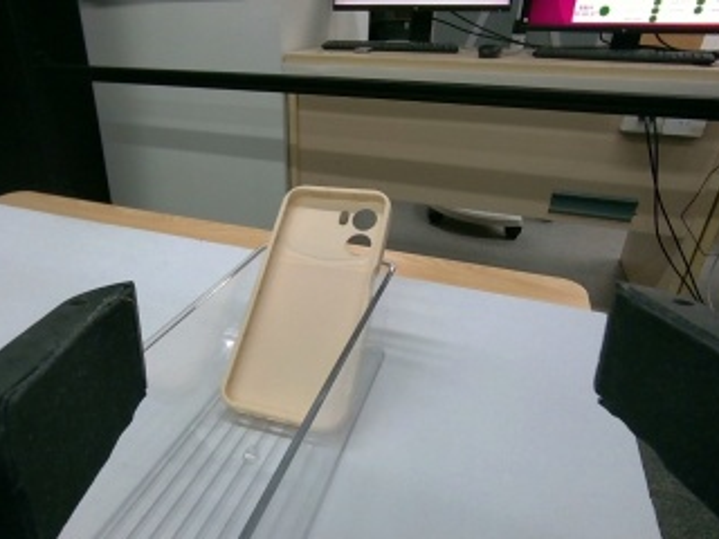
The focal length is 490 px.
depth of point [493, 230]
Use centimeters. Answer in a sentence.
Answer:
From the viewpoint of this photo, point [493, 230] is 221.6 cm away.
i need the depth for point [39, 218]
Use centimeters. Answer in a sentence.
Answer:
Looking through the camera, point [39, 218] is about 56.9 cm away.
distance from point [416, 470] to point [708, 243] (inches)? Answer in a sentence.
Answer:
Measured point to point, point [416, 470] and point [708, 243] are 55.7 in apart.
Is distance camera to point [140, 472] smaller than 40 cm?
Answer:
yes
